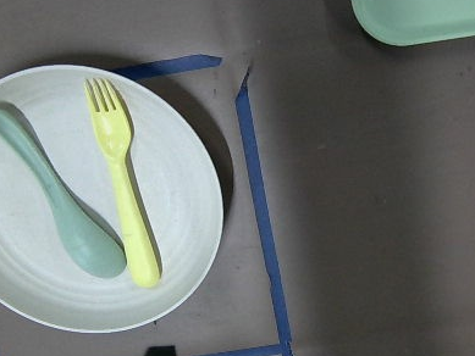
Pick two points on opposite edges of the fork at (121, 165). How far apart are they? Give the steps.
Physical size ≈ 16.0 cm
Opposite edges: (100, 80), (151, 286)
Apparent size = √((151 − 100)² + (286 − 80)²) = 212 px
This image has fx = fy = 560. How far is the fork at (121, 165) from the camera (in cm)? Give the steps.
Depth = focal length × physical size ÷ apparent size = 560 × 16.0 ÷ 212 = 42.3 cm
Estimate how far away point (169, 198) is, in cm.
42.7
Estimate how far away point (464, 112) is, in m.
0.413
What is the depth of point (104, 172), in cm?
42.1
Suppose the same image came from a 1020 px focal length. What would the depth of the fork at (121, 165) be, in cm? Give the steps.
Depth = focal length × physical size ÷ apparent size = 1020 × 16.0 ÷ 212 = 77.0 cm
